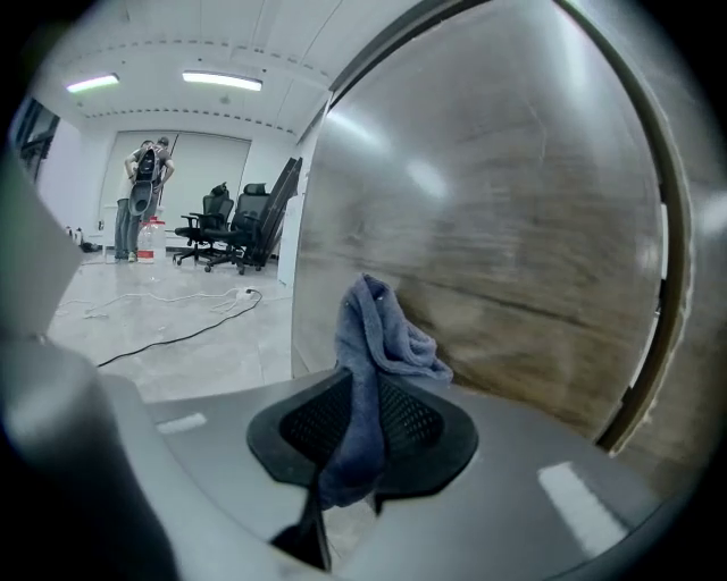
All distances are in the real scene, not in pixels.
Pixel (211,316) lies at a distance from pixel (259,346) of about 365 mm.
Relative to the camera, the blue cloth at (374,330) sits at a depth of 101 mm.
The camera depth at pixel (443,385) is 80 mm.
Depth comparison of pixel (339,168) and pixel (259,346): the farther is pixel (259,346).
The distance separating the blue cloth at (374,330) and pixel (425,270) is roughly 46 mm.
Measured from the camera, pixel (350,234) is 149 mm away.
Looking through the camera, pixel (211,316) is about 642 mm away.
The distance between the lens and pixel (440,270) is 82 mm.
